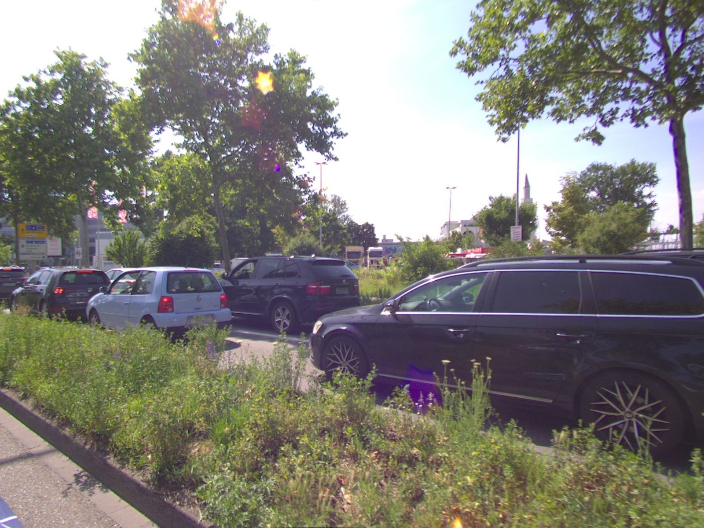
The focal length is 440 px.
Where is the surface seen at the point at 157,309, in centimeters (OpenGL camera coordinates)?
(-335, -76, -734)

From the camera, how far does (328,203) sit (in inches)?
737

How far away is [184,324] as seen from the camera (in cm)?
740

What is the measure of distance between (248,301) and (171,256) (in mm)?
25646

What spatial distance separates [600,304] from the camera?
3670 millimetres

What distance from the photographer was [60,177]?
26545 millimetres

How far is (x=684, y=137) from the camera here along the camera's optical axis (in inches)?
361

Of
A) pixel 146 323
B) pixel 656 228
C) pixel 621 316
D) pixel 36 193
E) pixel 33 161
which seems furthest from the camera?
pixel 36 193

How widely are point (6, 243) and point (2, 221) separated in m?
1.92

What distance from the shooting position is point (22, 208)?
38014 mm

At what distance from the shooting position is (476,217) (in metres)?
41.8

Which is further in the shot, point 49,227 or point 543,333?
point 49,227

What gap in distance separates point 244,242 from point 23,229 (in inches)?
1537

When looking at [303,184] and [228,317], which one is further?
[303,184]

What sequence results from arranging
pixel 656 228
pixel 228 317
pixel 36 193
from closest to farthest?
1. pixel 228 317
2. pixel 656 228
3. pixel 36 193

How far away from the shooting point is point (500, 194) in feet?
133

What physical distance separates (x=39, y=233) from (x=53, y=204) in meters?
2.56

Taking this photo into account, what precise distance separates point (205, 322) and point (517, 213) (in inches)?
1310

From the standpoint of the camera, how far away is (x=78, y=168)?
79.5 feet

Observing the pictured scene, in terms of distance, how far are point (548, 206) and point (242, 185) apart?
636 inches

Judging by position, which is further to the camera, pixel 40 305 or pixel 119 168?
pixel 119 168

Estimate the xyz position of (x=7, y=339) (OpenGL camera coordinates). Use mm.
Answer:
(-5651, -1207, -6817)

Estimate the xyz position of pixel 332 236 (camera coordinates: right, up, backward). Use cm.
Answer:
(-253, 327, -5470)
